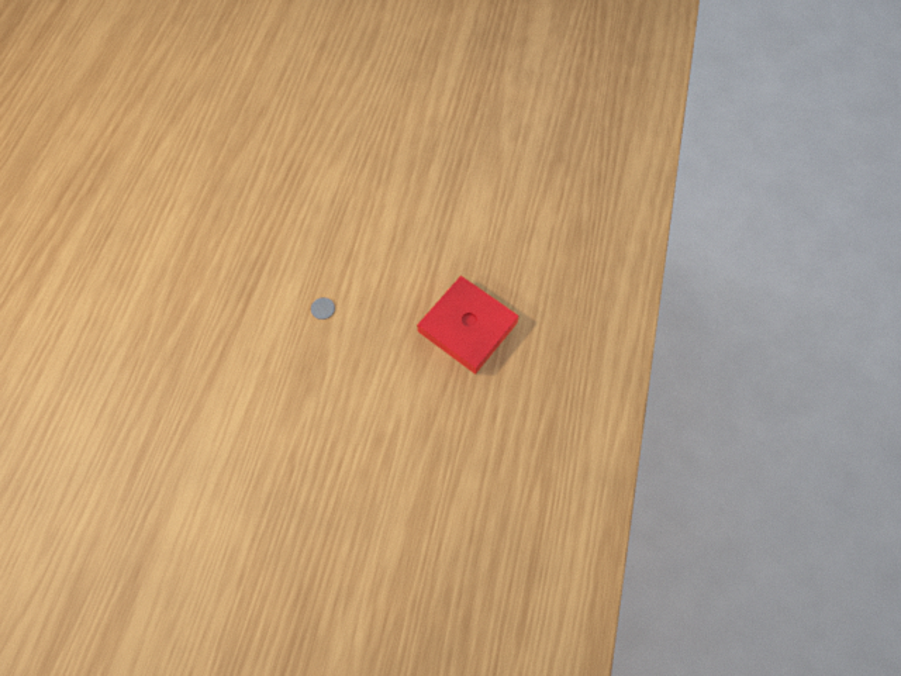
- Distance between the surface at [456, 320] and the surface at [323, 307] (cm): 12
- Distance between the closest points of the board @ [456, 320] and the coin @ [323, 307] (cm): 8
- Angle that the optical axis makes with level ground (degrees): 68
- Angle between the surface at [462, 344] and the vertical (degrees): 90
